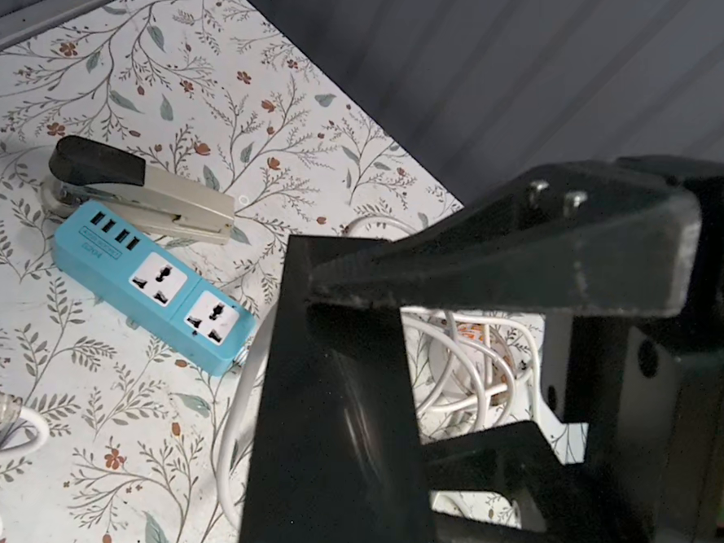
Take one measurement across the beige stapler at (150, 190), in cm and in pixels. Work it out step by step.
True size ≈ 14.2 cm
Opposite edges: (49, 174), (233, 204)
Size in pixels = √((233 − 49)² + (204 − 174)²) = 186 px
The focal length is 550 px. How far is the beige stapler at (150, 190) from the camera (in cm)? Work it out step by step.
Distance from the camera = focal length × true size ÷ size in pixels = 550 × 14.2 ÷ 186 = 42.0 cm
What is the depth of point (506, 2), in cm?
55.2
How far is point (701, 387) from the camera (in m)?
0.106
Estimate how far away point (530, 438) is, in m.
0.168
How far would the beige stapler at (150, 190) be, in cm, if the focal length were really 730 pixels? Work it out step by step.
Distance from the camera = focal length × true size ÷ size in pixels = 730 × 14.2 ÷ 186 = 55.7 cm
